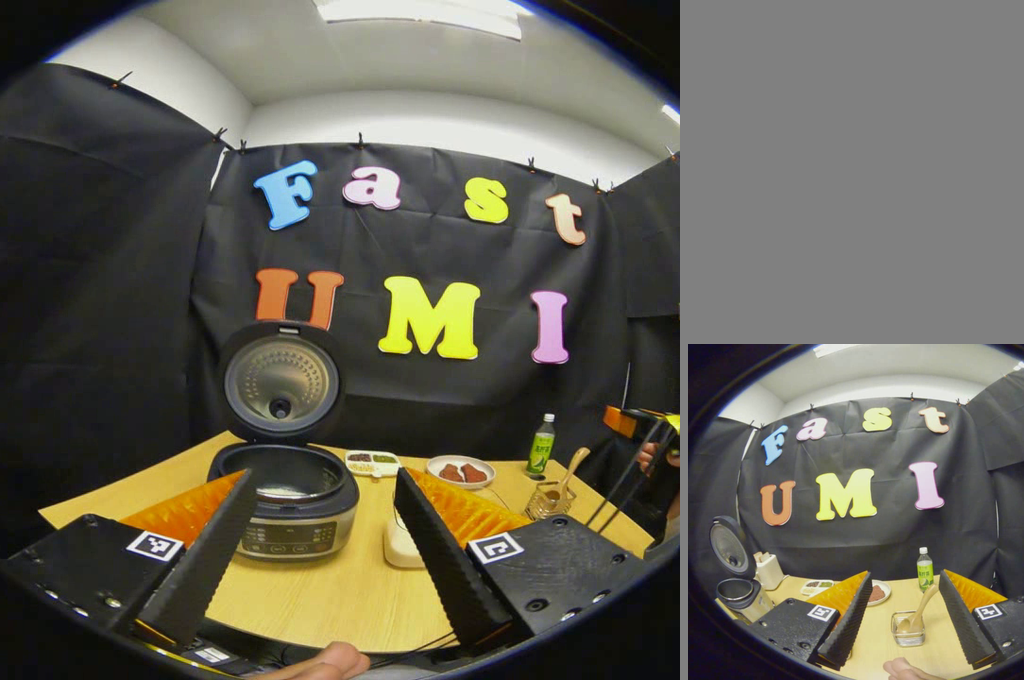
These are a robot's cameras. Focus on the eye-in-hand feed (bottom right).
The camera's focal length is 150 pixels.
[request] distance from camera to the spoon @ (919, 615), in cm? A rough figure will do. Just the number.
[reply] 25
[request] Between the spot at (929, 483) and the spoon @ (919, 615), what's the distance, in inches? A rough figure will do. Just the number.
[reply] 29
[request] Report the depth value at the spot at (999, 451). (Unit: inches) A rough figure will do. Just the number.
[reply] 19
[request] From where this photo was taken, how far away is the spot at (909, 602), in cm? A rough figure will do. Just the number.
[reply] 44
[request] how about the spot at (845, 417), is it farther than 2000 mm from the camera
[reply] No.
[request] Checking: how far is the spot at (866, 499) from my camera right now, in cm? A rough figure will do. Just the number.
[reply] 85
